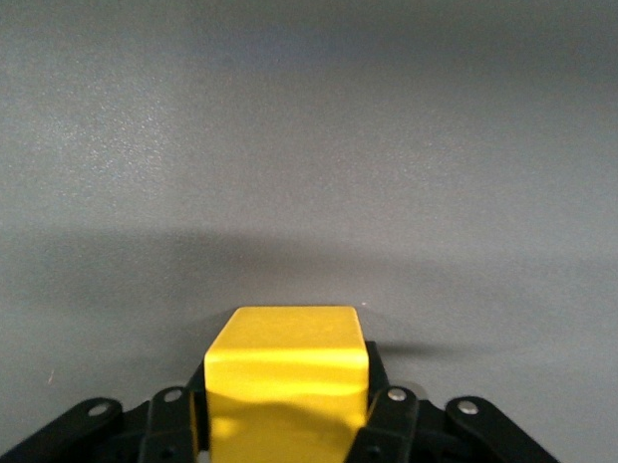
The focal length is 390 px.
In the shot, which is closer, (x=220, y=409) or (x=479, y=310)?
(x=220, y=409)

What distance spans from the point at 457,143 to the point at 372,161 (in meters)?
0.036

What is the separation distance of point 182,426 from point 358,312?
85mm

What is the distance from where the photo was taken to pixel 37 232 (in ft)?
0.514

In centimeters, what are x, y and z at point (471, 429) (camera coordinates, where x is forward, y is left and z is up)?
(9.8, -4.2, -5.1)

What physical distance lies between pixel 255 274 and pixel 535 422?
0.138m

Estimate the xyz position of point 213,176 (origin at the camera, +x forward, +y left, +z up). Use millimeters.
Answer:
(157, 39, 22)

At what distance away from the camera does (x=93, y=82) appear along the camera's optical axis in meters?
0.153

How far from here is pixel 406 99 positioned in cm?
15.6

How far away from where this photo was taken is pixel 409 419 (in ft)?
0.336

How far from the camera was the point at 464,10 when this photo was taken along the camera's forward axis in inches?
6.08

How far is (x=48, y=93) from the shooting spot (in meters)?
0.153

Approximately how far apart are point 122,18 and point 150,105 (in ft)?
0.116

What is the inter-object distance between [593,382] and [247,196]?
0.557 feet

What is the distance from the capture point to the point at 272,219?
0.520ft

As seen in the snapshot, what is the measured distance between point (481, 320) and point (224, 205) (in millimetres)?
118

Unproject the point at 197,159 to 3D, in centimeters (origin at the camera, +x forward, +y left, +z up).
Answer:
(15.6, 4.5, 2.9)

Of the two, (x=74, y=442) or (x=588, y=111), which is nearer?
(x=74, y=442)

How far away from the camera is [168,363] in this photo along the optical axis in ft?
0.530

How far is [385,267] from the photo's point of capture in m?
0.161
